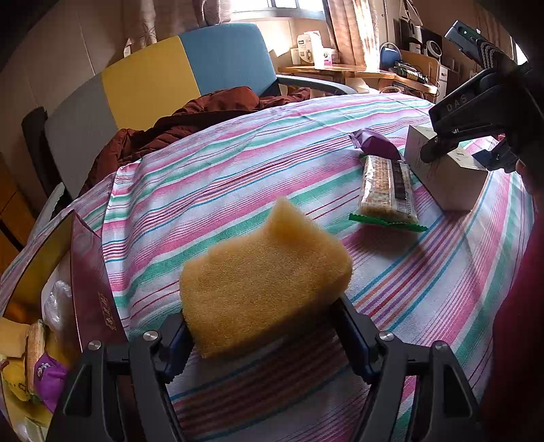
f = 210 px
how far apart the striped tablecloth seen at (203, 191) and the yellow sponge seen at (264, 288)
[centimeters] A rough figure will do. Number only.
15
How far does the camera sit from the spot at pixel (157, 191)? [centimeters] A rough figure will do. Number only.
22
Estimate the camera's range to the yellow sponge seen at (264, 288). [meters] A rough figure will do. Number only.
0.09
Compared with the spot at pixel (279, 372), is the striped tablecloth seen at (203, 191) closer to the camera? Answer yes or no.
no
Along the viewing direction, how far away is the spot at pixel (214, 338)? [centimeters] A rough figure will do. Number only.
7
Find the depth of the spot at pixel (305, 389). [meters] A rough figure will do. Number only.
0.08
